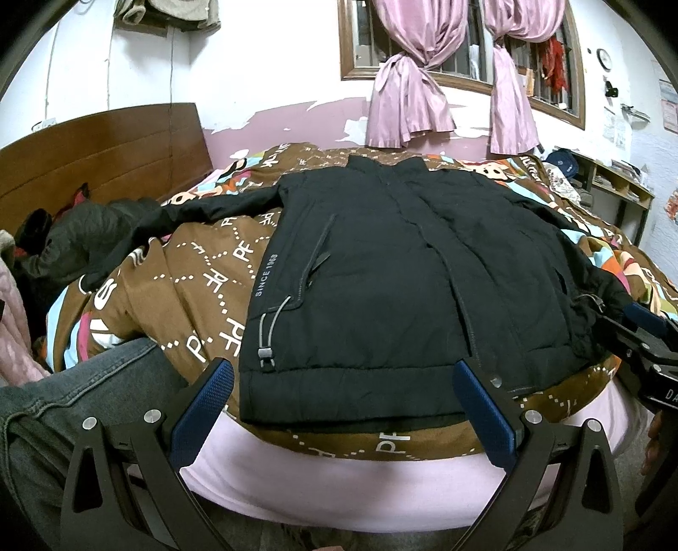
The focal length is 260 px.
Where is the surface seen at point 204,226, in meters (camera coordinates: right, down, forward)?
(-0.211, -0.091, 0.354)

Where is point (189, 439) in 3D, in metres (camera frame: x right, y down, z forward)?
(-0.050, 0.051, 0.064)

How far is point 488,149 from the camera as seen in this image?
1.24 meters

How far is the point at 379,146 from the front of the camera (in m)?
1.26

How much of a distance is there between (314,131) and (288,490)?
1534mm

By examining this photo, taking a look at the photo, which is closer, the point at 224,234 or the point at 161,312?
the point at 161,312

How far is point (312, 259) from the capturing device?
23.8cm

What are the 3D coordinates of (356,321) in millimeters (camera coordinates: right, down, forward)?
(12, 27, 191)

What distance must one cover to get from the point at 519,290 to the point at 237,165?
4.113 ft

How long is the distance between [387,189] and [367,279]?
37.0 centimetres

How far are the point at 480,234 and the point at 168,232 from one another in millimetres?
471

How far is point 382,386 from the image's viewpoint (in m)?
0.17

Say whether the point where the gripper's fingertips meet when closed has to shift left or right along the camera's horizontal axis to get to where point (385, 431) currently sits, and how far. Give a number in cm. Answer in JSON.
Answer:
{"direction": "right", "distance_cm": 3.4}

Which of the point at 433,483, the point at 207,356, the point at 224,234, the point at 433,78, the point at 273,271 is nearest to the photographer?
the point at 433,483

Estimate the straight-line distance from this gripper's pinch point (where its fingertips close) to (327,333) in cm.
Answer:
5.5

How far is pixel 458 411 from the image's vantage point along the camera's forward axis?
0.521 feet

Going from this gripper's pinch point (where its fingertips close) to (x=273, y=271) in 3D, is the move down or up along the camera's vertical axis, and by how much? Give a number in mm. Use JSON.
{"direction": "up", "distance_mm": 47}

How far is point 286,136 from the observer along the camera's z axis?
4.266 ft

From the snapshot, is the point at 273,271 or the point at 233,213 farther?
the point at 233,213

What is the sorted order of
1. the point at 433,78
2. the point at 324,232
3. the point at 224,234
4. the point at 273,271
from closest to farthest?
the point at 273,271 < the point at 324,232 < the point at 224,234 < the point at 433,78

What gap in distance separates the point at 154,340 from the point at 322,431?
0.18m

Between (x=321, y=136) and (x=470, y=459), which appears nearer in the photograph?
(x=470, y=459)

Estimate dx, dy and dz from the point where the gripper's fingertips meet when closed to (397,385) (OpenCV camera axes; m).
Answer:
(0.040, 0.035, 0.038)

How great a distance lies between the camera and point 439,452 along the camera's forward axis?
16.9 cm

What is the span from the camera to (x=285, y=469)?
0.17 meters

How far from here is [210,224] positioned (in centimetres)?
36.7

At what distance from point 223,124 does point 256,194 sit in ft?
4.22
